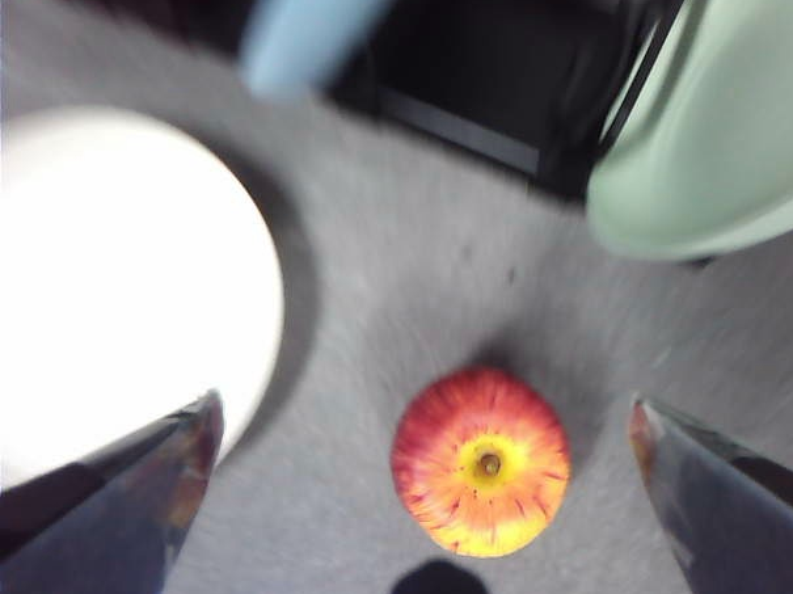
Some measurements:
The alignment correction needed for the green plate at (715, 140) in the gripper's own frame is 4 in right and 2 in up.
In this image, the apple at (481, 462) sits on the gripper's right.
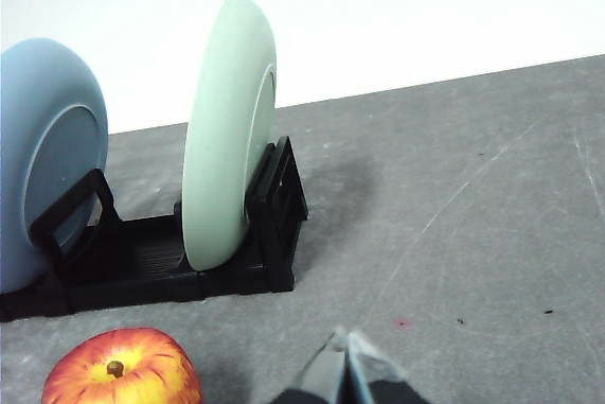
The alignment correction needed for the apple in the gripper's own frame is 4 in left and 3 in down.
